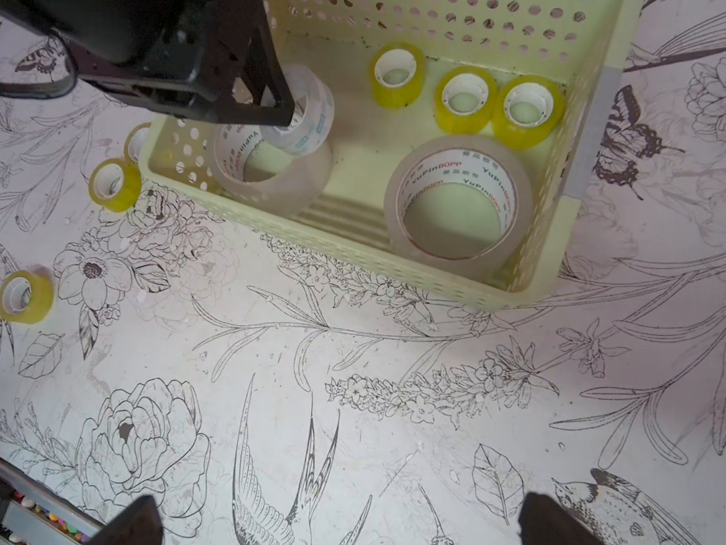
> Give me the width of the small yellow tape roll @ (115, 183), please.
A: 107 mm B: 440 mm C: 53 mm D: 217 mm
C
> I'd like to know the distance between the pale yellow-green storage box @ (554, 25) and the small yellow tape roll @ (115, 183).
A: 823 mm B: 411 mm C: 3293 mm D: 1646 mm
B
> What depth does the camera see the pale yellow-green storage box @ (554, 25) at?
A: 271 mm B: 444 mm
A
